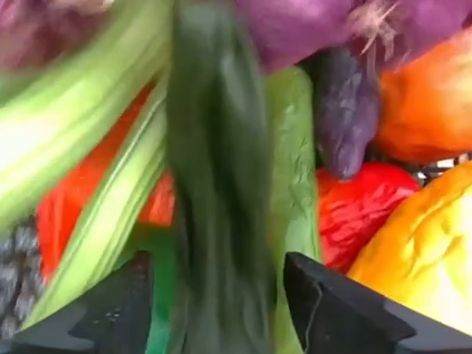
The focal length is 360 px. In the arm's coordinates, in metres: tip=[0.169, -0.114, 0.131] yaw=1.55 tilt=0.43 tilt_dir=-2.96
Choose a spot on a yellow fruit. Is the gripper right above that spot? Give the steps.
Yellow fruit: pixel (453, 260)
Going straight down, the gripper lands at: (224, 264)
Gap right in the picture ≈ 0.081 m
Gap up in the picture ≈ 0.000 m
Picture right, in the arm's axes = (cos(yaw), sin(yaw)) = (cos(1.55), sin(1.55)) = (0.021, 1.000)
Picture up, in the arm's axes = (-sin(yaw), cos(yaw)) = (-1.000, 0.021)
Move = gap right * picture right + gap up * picture up = 0.081 * (0.021, 1.000) + 0.000 * (-1.000, 0.021) = (0.002, 0.081) m
Target = tip + move = (0.169, -0.114) + (0.002, 0.081) = (0.171, -0.033) m
Length of the move = sqrt(0.002^2 + 0.081^2) = 0.081 m
Lined up (within 0.02 m)? 0.081 >= 0.02, so no
